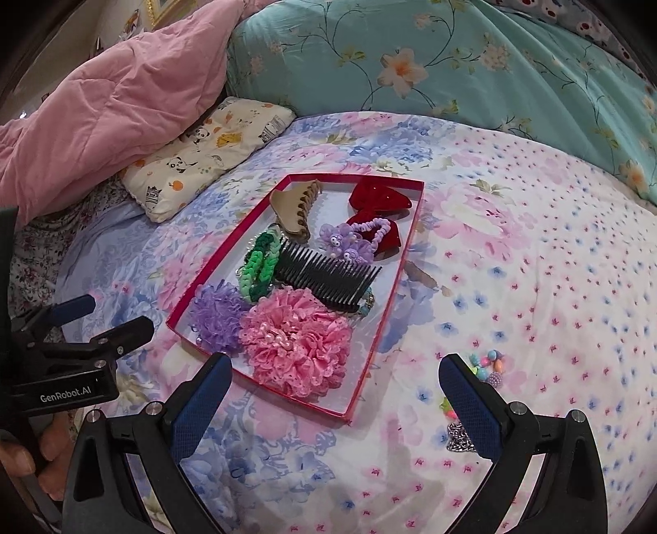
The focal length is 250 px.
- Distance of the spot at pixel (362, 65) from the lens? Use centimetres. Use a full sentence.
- Seen from the camera, the spot at pixel (362, 65) lies at a depth of 38.3 centimetres.
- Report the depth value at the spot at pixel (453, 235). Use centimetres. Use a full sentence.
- Looking through the camera, the spot at pixel (453, 235) is about 26.3 centimetres away.
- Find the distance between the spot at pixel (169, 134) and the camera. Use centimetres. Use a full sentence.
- Seen from the camera, the spot at pixel (169, 134) lies at a depth of 42.3 centimetres.
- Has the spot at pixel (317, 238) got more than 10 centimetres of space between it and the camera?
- yep
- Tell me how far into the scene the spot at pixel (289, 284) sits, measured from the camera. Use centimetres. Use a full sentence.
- Looking through the camera, the spot at pixel (289, 284) is about 24.9 centimetres away.
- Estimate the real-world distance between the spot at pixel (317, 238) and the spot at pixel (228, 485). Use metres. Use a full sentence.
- A straight line from the spot at pixel (317, 238) to the spot at pixel (228, 485) would be 0.279 metres long.
